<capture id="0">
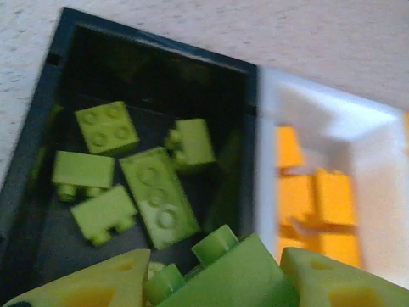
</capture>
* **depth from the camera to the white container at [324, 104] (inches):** 9
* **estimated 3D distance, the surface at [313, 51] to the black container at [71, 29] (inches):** 10
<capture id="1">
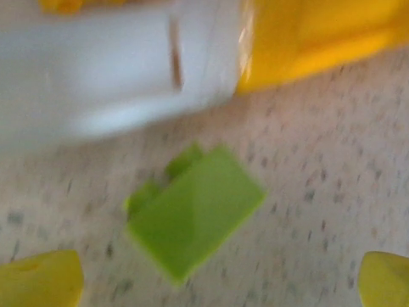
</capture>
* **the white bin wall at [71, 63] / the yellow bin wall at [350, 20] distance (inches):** 3
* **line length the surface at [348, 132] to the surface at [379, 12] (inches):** 2
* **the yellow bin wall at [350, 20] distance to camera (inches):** 4
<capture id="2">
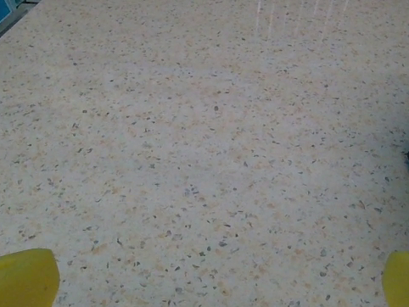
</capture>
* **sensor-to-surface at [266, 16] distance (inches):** 14
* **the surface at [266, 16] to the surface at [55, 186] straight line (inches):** 11
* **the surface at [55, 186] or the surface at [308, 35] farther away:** surface at [308, 35]
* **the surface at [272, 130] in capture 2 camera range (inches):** 9
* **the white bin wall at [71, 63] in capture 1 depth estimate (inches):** 3
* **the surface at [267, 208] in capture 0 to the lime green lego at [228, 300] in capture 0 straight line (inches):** 4
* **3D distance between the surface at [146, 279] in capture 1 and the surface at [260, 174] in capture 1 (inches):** 2
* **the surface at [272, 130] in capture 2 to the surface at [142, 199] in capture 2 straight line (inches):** 4
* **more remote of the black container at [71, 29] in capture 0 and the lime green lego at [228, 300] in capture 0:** black container
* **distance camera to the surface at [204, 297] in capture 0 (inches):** 3
